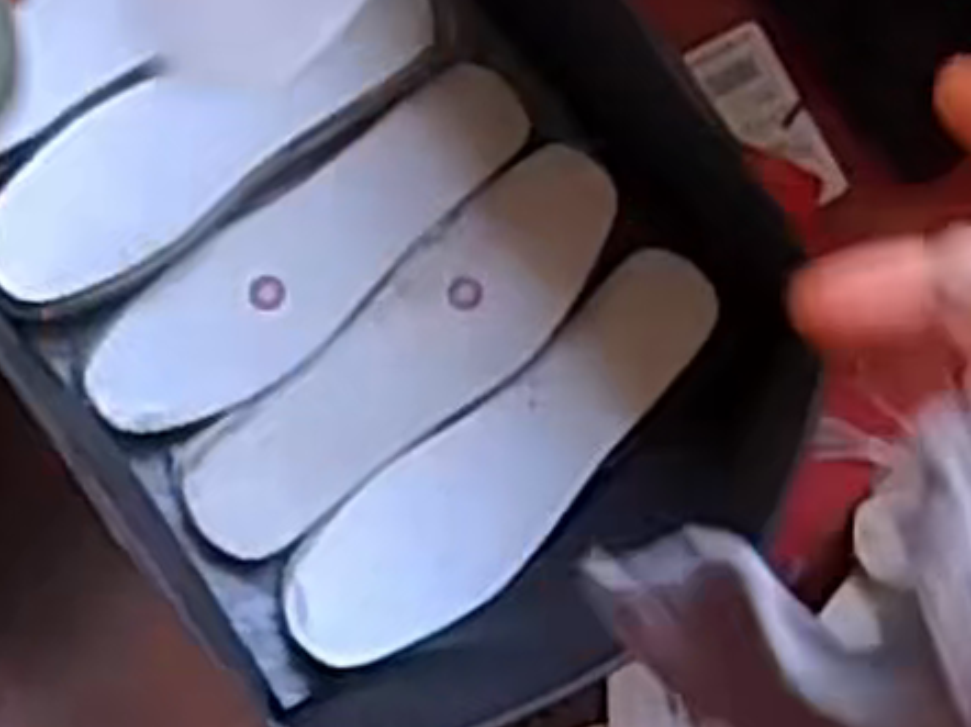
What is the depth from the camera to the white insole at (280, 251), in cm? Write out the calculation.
Edge pixels: (100, 419), (519, 103)
Actual size parallel to the image plane: about 23.3 cm
Size in pixels = sqrt((519 - 100)^2 + (419 - 103)^2) = 525 px
Focal length: about 1750 px
Depth = focal length * actual size / size in pixels = 1750 * 23.3 / 525 = 77.7 cm
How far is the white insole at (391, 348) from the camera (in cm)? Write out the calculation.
Edge pixels: (207, 542), (610, 178)
Actual size parallel to the image plane: about 23.8 cm
Size in pixels = sqrt((610 - 207)^2 + (542 - 178)^2) = 543 px
Depth = focal length * actual size / size in pixels = 1750 * 23.8 / 543 = 76.7 cm
